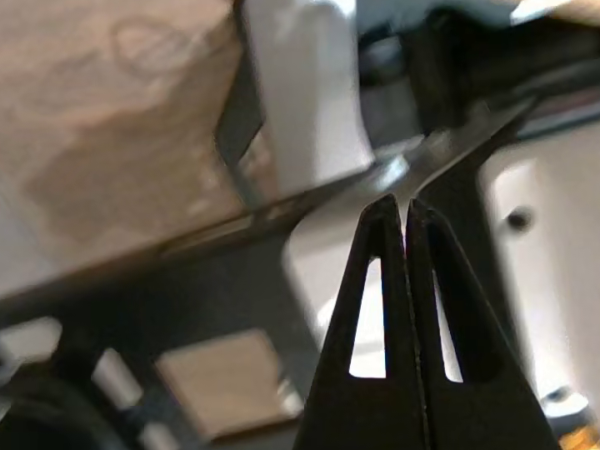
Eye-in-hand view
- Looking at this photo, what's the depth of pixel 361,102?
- 493 mm.
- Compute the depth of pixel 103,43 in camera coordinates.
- 719 mm.
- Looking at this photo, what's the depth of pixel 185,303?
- 260 mm.
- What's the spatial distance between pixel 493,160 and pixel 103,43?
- 627 mm.
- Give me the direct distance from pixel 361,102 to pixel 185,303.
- 297 mm.
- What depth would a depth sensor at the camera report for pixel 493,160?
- 224 mm.
